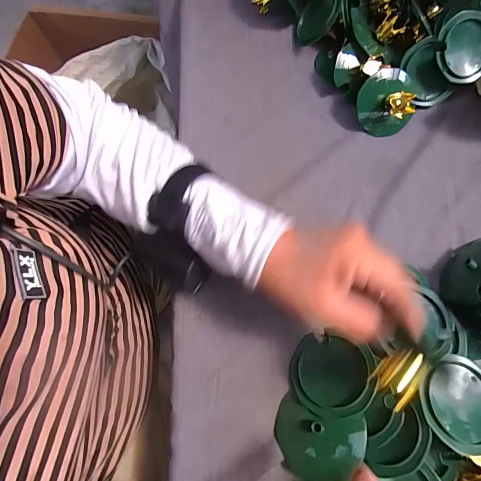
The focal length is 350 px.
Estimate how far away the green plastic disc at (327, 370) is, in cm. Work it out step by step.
Edges: (289, 370), (373, 370)
True span ≈ 7.7 cm
Span in pixels = 373 - 289 = 84 px
Distance from the camera = focal length × true span / span in pixels = 350 × 7.7 / 84 = 32.1 cm
